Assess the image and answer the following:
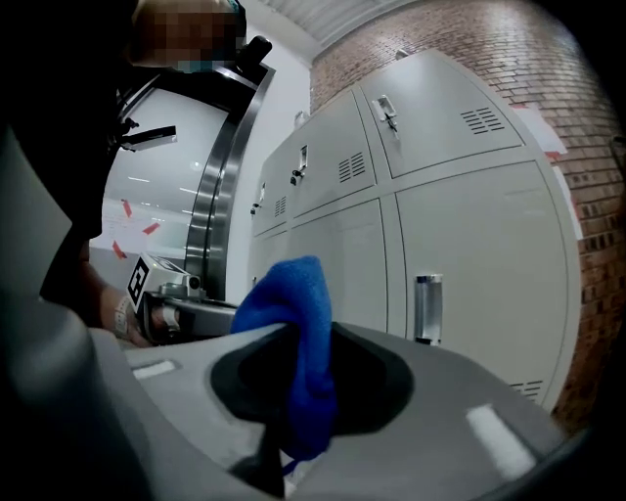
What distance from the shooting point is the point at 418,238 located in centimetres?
20.5

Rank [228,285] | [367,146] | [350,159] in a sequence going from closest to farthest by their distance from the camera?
[367,146]
[350,159]
[228,285]

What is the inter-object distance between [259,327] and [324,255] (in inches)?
9.73

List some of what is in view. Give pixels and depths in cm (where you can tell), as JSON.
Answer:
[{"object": "doors", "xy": [460, 253]}, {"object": "blue cloth", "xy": [314, 344], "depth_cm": 9.0}]

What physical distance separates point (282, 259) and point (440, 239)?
401mm

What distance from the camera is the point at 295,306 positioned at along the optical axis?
3.82 inches

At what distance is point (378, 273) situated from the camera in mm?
245

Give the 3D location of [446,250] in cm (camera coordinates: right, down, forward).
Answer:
(19.4, 0.1, 17.3)

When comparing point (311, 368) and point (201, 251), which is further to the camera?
point (201, 251)

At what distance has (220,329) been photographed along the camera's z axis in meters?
0.130

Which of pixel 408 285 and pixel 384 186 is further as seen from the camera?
pixel 384 186

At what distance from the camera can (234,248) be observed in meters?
0.623

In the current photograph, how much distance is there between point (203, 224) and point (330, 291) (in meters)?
0.676

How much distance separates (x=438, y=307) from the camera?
0.555 ft

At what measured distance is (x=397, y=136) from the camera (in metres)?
0.239

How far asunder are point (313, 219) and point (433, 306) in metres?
0.316

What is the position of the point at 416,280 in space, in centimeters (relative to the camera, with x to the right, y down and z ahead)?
(15.8, 4.8, 20.0)

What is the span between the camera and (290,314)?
0.326 ft
